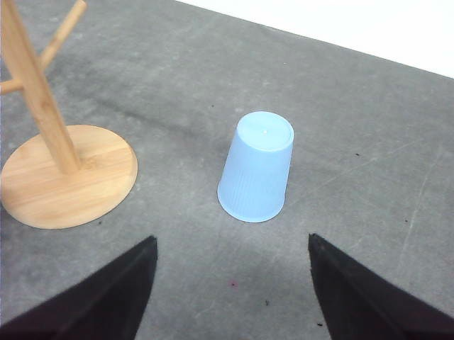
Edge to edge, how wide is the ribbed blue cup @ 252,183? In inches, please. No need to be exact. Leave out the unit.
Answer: 3
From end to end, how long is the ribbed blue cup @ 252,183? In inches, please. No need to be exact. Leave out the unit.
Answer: 5
